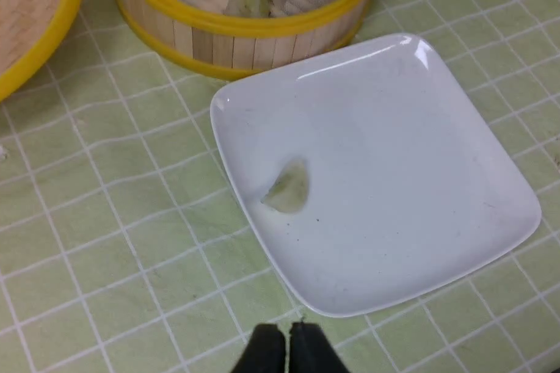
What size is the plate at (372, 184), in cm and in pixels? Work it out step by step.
True size ≈ 23.8 cm
Opposite edges: (316, 56), (433, 289)
Size in pixels = sqrt((433 - 316)^2 + (289 - 56)^2) = 261 px
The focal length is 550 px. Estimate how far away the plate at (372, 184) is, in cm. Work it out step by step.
Depth = focal length * true size / size in pixels = 550 * 23.8 / 261 = 50.2 cm
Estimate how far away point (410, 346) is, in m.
0.432
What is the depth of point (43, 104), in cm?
48.2
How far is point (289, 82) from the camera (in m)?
0.507
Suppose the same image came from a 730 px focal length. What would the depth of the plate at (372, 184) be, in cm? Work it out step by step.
Depth = focal length * true size / size in pixels = 730 * 23.8 / 261 = 66.6 cm
